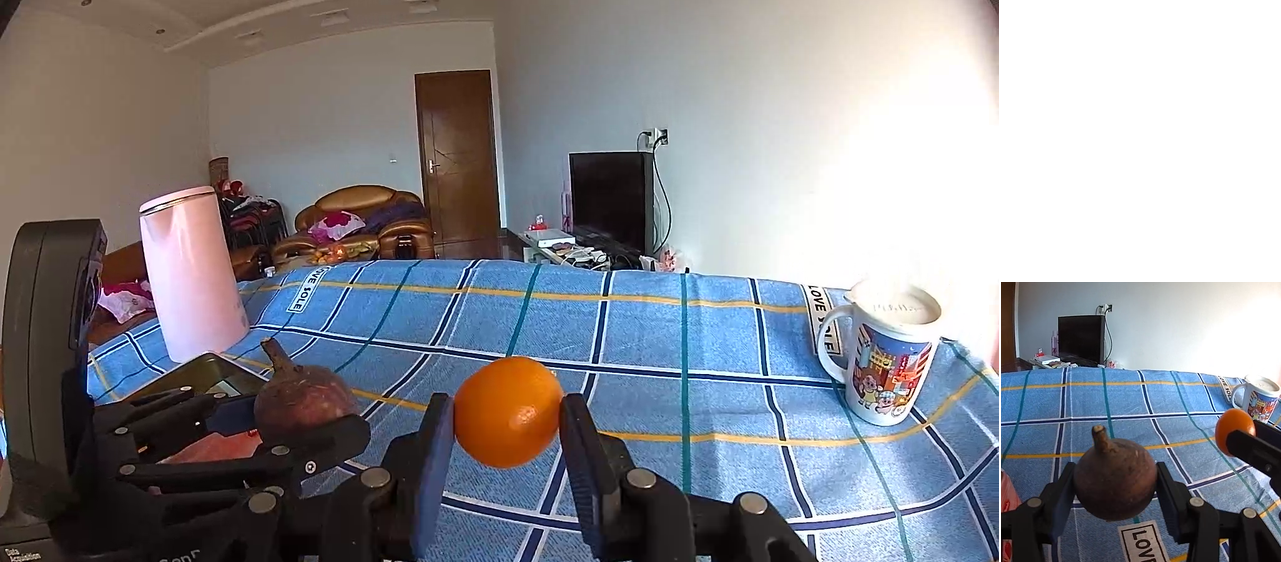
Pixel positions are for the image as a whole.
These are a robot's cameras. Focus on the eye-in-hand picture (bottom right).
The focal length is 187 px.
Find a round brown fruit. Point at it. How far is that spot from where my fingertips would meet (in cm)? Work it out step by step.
Where the fingertips would meet: pixel (1115, 467), depth ≈ 13.1 cm
Round brown fruit: pixel (1114, 480), depth ≈ 8.5 cm
Ahead = object depth − fingertip depth = 8.5 − 13.1 = -4.6 cm
Right of the fingertips ≈ 0.0 cm
Down from the fingertips ≈ -0.6 cm
Total distance = √(ahead² + right² + down²) = √((-4.6)² + 0.0² + (-0.6)²) = 4.6 cm
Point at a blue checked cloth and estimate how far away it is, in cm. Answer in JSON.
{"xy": [1090, 405], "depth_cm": 32.2}
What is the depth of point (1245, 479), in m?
0.196
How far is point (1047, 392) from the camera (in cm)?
32.3
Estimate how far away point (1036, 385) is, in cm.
32.5
